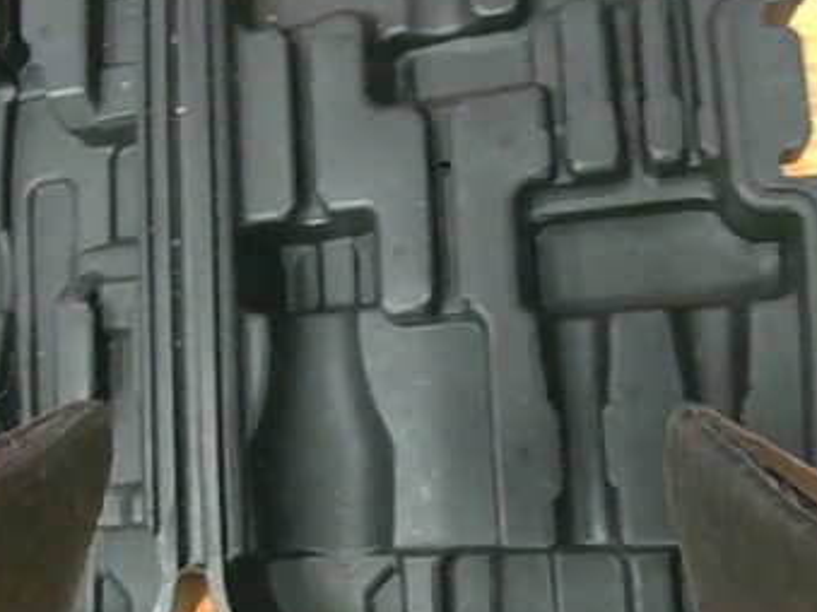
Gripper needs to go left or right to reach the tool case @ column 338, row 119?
left
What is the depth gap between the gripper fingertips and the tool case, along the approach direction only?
about 10.4 cm
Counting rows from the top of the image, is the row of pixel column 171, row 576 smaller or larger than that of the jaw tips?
larger
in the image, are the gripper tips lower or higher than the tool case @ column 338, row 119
lower
